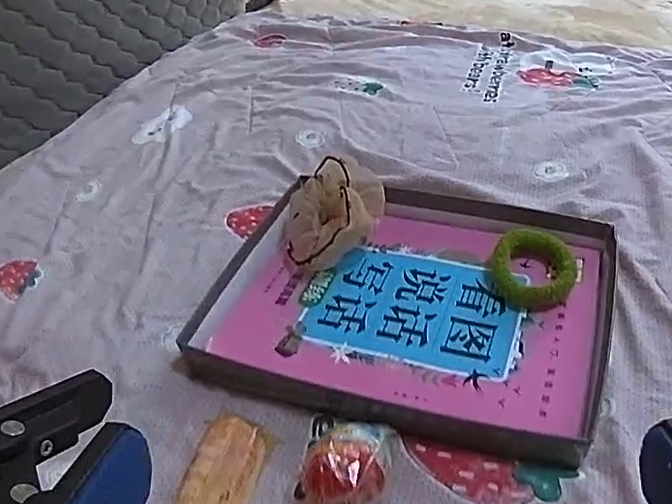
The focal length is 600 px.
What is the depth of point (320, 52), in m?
0.878
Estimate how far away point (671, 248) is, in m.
0.511
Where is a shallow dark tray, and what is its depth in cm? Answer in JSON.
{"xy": [606, 314], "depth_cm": 44.1}
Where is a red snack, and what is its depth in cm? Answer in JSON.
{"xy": [343, 469], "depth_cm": 31.2}
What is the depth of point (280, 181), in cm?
62.0
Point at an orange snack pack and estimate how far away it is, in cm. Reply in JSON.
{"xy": [222, 474], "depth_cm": 33.4}
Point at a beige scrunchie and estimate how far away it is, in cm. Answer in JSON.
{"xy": [330, 212], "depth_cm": 52.7}
